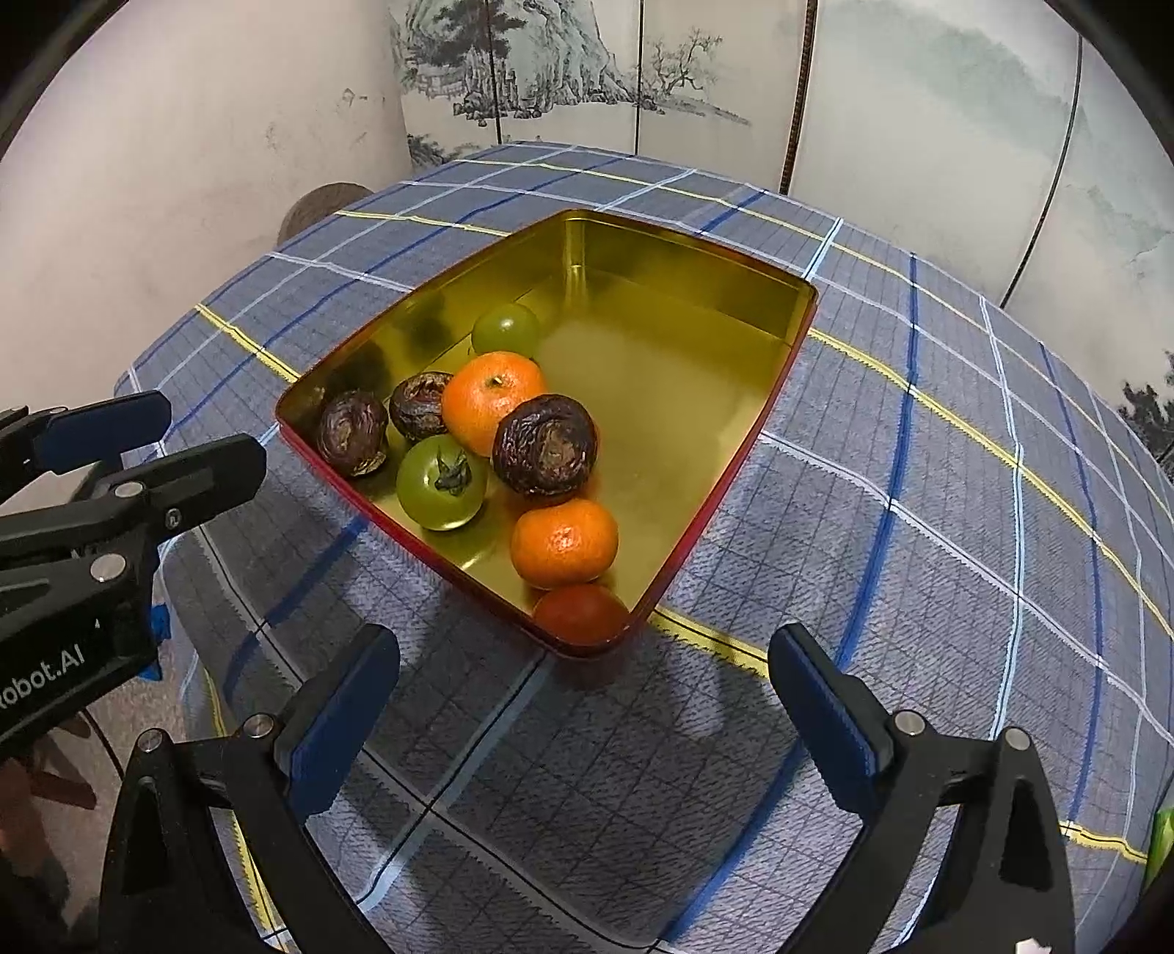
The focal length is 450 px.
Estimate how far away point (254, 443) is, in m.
0.10
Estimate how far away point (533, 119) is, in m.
0.99
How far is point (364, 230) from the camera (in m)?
0.39
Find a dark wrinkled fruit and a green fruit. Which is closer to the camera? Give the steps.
Dark wrinkled fruit: pixel (544, 445), depth ≈ 13.5 cm
Green fruit: pixel (507, 326), depth ≈ 21.4 cm
Comparison: 13.5 < 21.4
Closer: dark wrinkled fruit
